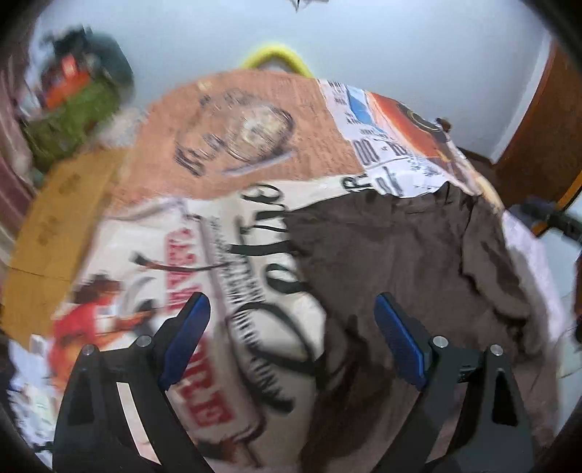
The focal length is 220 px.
Say how far the surface at (407, 373) is from the printed bedspread at (254, 145).
A: 38.6 cm
B: 86.7 cm
C: 57.8 cm
A
Check which of the surface at (294, 212) and the printed bedspread at (254, 145) is farther from the camera.
A: the surface at (294, 212)
B: the printed bedspread at (254, 145)
B
Quick one: depth of the surface at (234, 212)?
A: 17.9 cm
B: 47.6 cm
C: 77.7 cm
D: 29.2 cm
D
What depth does the camera see the surface at (407, 373) at?
A: 6.4 cm
B: 21.6 cm
C: 11.8 cm
D: 3.5 cm
A
I want the one farther from the camera, the surface at (323, 179) or the surface at (299, 65).
A: the surface at (323, 179)
B: the surface at (299, 65)
B
The surface at (243, 45) or the surface at (131, 182), farther from camera?
A: the surface at (131, 182)
B: the surface at (243, 45)
B
How far does the surface at (243, 45) sit from the surface at (299, 65)?
A: 62.7 cm
B: 31.2 cm
B
